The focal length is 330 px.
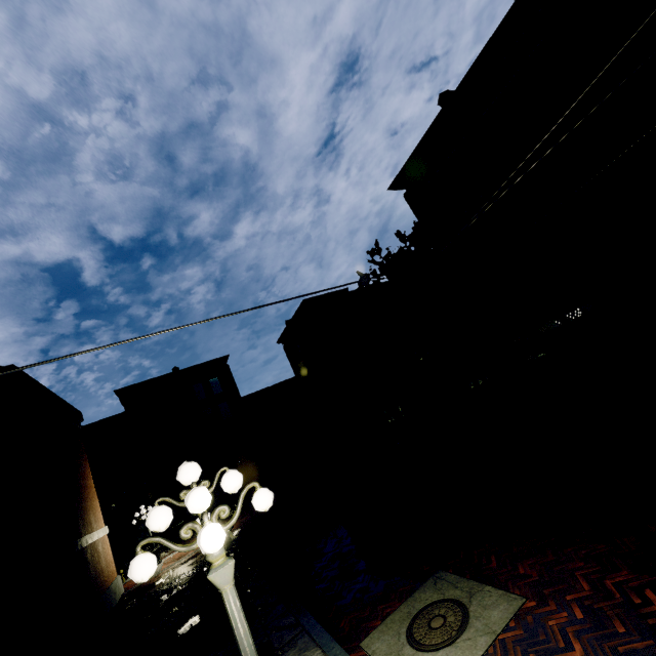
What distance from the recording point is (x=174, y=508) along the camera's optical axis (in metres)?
31.1

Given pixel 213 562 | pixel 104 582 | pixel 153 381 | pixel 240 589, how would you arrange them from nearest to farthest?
pixel 213 562 < pixel 240 589 < pixel 104 582 < pixel 153 381

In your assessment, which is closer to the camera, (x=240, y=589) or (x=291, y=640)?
(x=291, y=640)

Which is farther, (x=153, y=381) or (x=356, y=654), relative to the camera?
(x=153, y=381)

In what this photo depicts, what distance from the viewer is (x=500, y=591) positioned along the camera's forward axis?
524cm

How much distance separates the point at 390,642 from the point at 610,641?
3106mm

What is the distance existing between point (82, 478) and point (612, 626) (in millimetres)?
21885

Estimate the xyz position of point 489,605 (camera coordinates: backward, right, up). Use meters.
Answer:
(-5.08, 2.50, -4.30)

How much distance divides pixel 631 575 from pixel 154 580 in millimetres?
20609

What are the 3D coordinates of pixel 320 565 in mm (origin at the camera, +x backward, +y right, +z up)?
(-9500, -223, -6873)

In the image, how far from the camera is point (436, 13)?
2830 inches

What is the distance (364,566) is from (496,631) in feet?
14.0

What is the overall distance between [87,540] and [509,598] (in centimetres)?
1781

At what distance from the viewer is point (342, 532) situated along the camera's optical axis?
11.2 m

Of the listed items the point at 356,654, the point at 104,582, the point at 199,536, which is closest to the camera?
the point at 199,536

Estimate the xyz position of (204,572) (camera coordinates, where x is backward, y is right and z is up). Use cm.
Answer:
(-1405, -529, -1047)

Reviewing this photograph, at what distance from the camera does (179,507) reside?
3130cm

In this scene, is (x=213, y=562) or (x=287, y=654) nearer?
(x=213, y=562)

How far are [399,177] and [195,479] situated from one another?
21372mm

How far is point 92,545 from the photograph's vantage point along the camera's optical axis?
1574 centimetres

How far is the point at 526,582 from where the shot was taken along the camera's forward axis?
205 inches

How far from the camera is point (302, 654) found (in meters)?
5.82

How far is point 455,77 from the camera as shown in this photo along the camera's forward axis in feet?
251
